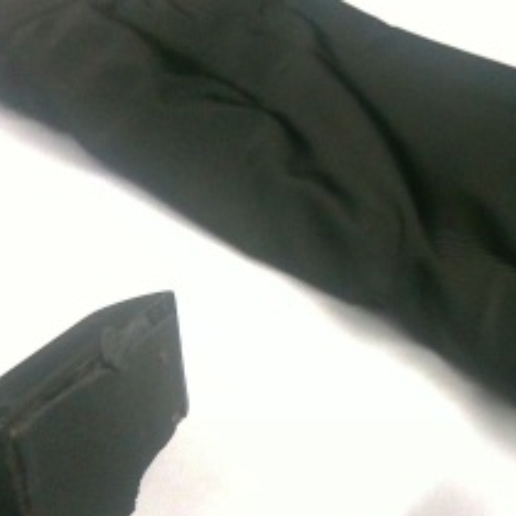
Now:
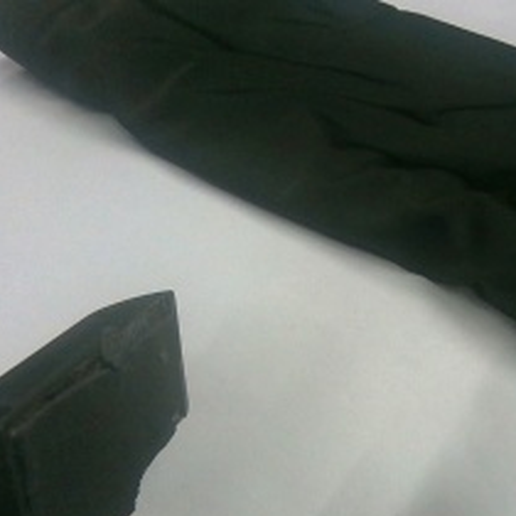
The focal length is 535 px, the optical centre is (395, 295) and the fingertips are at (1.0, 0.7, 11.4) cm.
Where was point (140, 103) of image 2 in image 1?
[101, 121]
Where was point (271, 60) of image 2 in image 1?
[243, 76]
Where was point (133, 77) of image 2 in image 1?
[96, 94]
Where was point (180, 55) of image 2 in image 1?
[146, 71]
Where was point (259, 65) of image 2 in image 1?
[230, 81]
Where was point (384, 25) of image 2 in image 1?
[365, 40]
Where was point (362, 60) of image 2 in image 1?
[339, 77]
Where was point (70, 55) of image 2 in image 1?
[29, 73]
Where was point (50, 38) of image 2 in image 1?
[9, 56]
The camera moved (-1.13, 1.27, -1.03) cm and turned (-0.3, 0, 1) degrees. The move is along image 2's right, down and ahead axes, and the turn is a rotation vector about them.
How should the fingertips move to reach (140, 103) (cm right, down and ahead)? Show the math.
Same point in image 1: (101, 121)
Lens distortion: small
With the camera's turn undone = (101, 121) rotated by (0.3, 0, -1) degrees = (97, 123)
Parallax in x = 97 - 140 = -43 px
Pixels from centre = 97 - 395 = -298 px
Depth = (focal length * move right - pixels from centre * move ahead) / parallax = (535 * (-1.13) - (-298) * (-1.03)) / (-43) = (-604.55 - 306.94) / (-43) = -911.49 / (-43) = 21.2 cm
Right of the camera = (x - centre x) * depth / focal length = (140 - 395) * 21.2 / 535 = -10.1 cm
Down from the camera = (y - centre y) * depth / focal length = (103 - 295) * 21.2 / 535 = -7.6 cm
Offset = (right, down, depth) - fingertips = (-10.1, -7.6, 21.2) - (1.0, 0.7, 11.4) = (-11.1, -8.3, 9.8) cm
Would closing now pinch that exact spot? no
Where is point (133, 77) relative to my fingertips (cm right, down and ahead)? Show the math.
Same point in image 1: (96, 94)
Lens distortion: small
With the camera's turn undone = (96, 94) rotated by (0.3, 0, -1) degrees = (92, 96)
Parallax in x = 92 - 133 = -41 px
Pixels from centre = 92 - 395 = -303 px
Depth = (focal length * move right - pixels from centre * move ahead) / parallax = (535 * (-1.13) - (-303) * (-1.03)) / (-41) = (-604.55 - 312.09) / (-41) = -916.64 / (-41) = 22.4 cm
Right of the camera = (x - centre x) * depth / focal length = (133 - 395) * 22.4 / 535 = -11.0 cm
Down from the camera = (y - centre y) * depth / focal length = (77 - 295) * 22.4 / 535 = -9.1 cm
Offset = (right, down, depth) - fingertips = (-11.0, -9.1, 22.4) - (1.0, 0.7, 11.4) = (-12.0, -9.8, 11.0) cm
Would closing now pinch that exact spot? no
